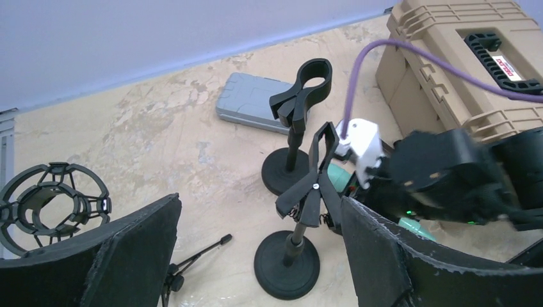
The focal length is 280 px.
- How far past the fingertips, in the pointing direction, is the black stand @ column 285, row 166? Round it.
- approx. 0.26 meters
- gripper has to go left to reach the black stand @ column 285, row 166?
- no
